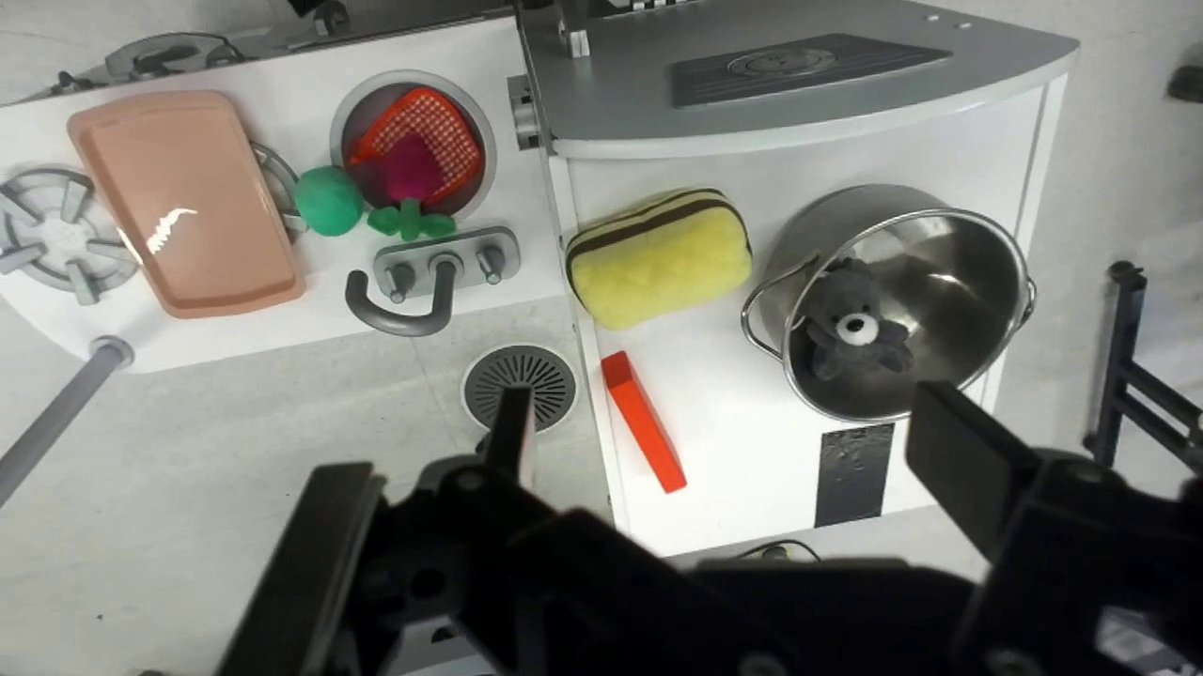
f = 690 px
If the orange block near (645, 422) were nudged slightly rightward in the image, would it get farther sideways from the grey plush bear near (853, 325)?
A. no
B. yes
A
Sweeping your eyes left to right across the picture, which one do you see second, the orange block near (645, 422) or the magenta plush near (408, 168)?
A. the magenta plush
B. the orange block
B
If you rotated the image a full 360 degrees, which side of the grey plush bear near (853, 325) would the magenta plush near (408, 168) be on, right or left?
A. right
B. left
B
